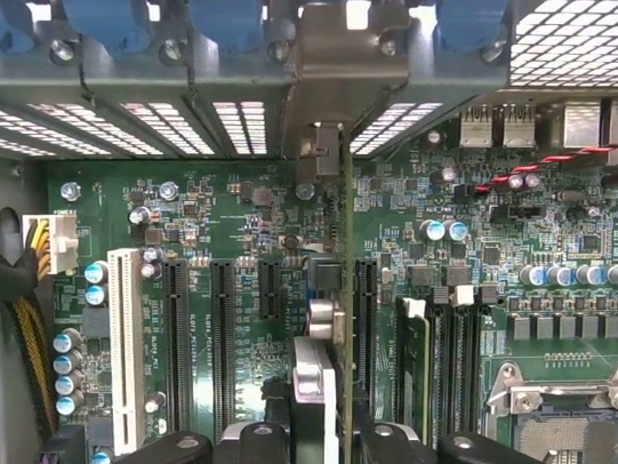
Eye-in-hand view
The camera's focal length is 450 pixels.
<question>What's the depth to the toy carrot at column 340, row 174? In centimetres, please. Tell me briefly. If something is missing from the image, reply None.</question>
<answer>None</answer>
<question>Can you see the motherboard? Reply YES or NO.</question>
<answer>YES</answer>
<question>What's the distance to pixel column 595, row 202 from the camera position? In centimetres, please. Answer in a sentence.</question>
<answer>The camera's distance to pixel column 595, row 202 comes out to 20.6 cm.</answer>
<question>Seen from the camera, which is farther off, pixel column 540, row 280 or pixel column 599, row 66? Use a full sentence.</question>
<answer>Between pixel column 540, row 280 and pixel column 599, row 66, the object deeper in the scene is pixel column 540, row 280.</answer>
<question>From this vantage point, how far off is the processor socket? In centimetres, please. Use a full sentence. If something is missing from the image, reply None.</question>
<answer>Relative to the camera, the processor socket sits at a depth of 20.6 cm.</answer>
